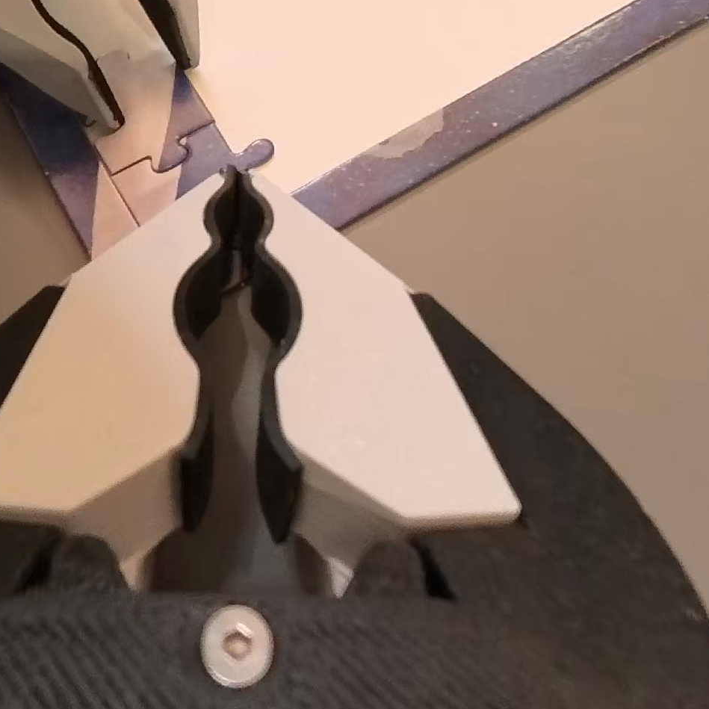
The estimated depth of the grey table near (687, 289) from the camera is 16.9 cm.
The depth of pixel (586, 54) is 17.1 cm.
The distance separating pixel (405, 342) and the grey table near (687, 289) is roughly 11.0 cm.
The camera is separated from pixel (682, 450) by 16.5 cm.
